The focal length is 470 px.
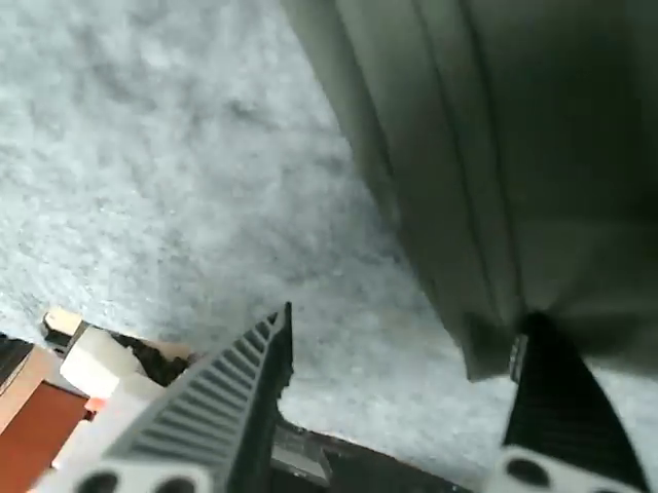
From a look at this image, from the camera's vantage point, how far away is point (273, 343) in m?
0.111

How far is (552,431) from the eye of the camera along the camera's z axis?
0.080 m

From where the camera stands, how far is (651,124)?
0.072 m

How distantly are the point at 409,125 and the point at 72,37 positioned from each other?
81 millimetres

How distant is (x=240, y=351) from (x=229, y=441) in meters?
0.026

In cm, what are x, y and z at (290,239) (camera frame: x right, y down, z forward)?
(-0.8, -0.1, 13.4)

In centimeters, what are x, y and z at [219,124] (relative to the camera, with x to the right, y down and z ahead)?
(-2.4, -2.8, 11.1)

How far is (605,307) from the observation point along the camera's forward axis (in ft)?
0.343

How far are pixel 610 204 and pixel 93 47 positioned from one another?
0.115 meters

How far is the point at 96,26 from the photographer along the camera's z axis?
0.104 metres

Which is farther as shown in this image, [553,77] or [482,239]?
[482,239]

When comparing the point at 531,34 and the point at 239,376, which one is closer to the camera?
the point at 531,34

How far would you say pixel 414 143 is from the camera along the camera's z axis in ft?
0.301

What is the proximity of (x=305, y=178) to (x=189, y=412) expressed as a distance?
0.057m

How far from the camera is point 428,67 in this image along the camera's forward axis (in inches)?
3.13

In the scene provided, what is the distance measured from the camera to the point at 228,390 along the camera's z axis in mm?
96

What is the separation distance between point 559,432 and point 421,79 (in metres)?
0.065

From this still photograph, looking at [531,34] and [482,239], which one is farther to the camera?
[482,239]

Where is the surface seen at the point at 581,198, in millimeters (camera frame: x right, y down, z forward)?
(49, -8, 88)

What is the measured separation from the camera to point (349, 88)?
0.089m

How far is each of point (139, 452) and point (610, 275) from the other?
9.7cm
